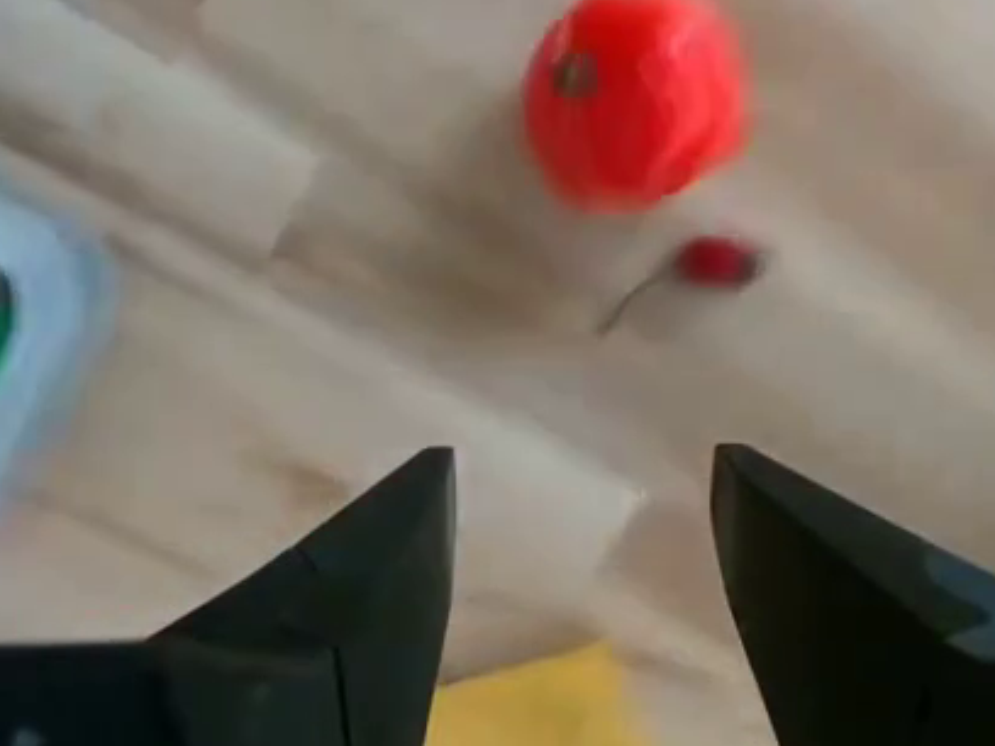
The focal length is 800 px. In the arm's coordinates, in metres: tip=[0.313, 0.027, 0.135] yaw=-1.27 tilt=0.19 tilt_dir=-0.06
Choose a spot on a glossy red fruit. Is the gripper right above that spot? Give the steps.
Glossy red fruit: at (637, 84)
Spot straight below the gripper: (520, 321)
Gap right in the image ≈ 0.025 m
Gap up in the image ≈ 0.066 m
Image right, in the arm's axes = (cos(yaw), sin(yaw)) = (cos(-1.27), sin(-1.27)) = (0.296, -0.955)
Image up, in the arm's axes = (-sin(yaw), cos(yaw)) = (0.955, 0.296)
Move = gap right * image right + gap up * image up = 0.025 * (0.296, -0.955) + 0.066 * (0.955, 0.296) = (0.070, -0.004) m
Goal = tip + move = (0.313, 0.027) + (0.070, -0.004) = (0.383, 0.023) m
Distance to move = sqrt(0.070^2 + (-0.004)^2) = 0.070 m
Lined up (within 0.02 m)? 0.070 >= 0.02, so no
